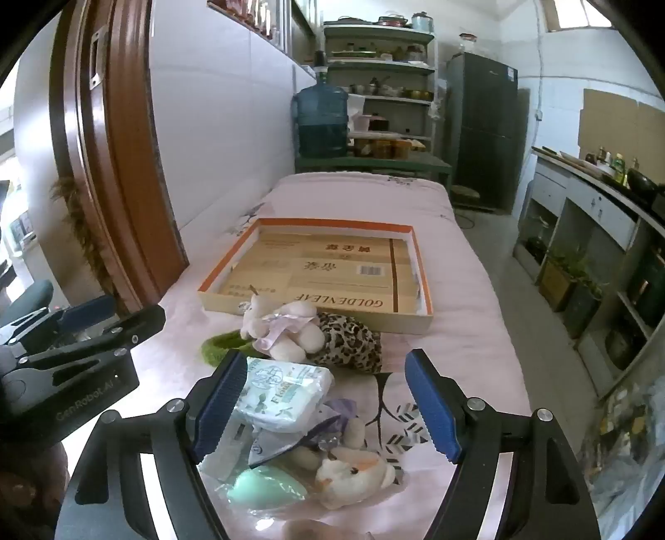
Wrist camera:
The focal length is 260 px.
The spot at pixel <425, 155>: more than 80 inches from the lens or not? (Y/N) N
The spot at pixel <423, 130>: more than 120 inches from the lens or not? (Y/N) N
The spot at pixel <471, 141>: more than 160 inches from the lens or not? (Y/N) N
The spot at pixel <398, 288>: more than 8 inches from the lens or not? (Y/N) Y
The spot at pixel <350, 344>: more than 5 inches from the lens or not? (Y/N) Y
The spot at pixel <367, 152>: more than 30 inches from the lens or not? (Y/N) Y
